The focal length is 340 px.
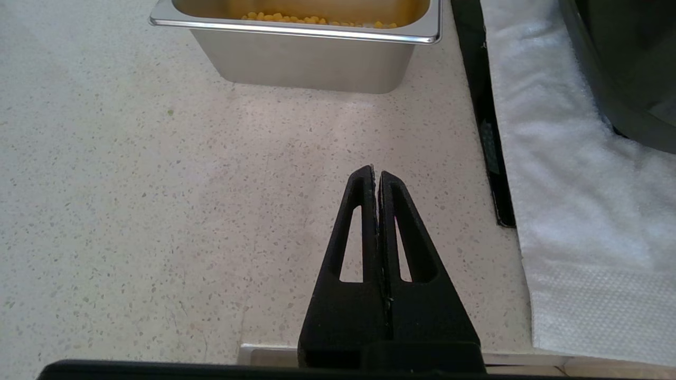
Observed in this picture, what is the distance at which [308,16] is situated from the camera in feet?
1.353

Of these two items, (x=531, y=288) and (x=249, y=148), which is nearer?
(x=531, y=288)

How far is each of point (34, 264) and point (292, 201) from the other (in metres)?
0.222

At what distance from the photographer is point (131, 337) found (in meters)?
0.254

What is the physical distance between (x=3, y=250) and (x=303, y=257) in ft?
0.850

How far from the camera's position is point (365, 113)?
0.346 m

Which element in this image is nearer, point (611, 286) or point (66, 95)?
point (611, 286)

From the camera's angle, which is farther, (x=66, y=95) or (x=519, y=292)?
(x=66, y=95)

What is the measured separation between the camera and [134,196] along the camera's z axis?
309 mm

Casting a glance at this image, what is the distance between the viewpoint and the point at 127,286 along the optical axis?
27.2 cm

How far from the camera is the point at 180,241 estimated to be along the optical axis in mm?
287

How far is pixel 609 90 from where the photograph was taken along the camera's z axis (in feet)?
0.901

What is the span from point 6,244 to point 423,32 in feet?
1.290

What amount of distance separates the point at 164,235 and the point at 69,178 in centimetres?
12.2

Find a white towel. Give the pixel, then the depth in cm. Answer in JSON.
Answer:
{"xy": [570, 185], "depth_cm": 29.6}

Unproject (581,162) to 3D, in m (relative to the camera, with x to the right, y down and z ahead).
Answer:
(0.219, -0.030, 0.307)

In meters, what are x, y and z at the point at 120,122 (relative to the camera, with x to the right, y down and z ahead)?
(-0.227, -0.076, 0.351)

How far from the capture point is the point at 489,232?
0.283 metres
